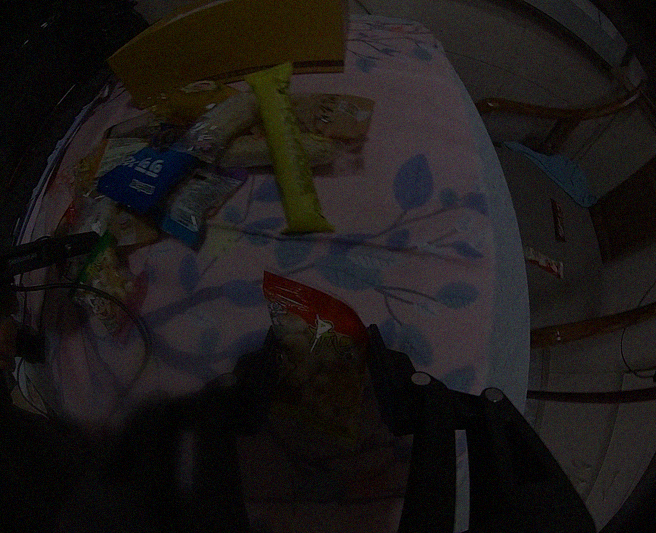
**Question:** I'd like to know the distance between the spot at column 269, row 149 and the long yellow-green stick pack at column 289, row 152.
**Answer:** 0.018 metres.

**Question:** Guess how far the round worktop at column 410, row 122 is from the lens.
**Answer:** 0.198 metres.

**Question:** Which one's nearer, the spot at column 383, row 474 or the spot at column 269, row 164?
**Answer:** The spot at column 383, row 474.

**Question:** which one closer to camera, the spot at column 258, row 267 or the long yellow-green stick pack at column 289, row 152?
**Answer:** The long yellow-green stick pack at column 289, row 152.

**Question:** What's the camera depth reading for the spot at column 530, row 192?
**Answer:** 0.442 metres.

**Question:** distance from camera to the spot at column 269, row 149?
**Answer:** 0.151 metres.

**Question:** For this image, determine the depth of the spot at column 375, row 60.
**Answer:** 0.239 metres.

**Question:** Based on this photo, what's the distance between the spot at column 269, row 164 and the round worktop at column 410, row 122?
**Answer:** 0.137 metres.

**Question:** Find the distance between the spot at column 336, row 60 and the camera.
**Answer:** 0.214 metres.

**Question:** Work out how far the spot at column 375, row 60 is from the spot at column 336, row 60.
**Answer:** 0.066 metres.

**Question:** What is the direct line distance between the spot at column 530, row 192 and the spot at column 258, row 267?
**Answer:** 0.637 metres.

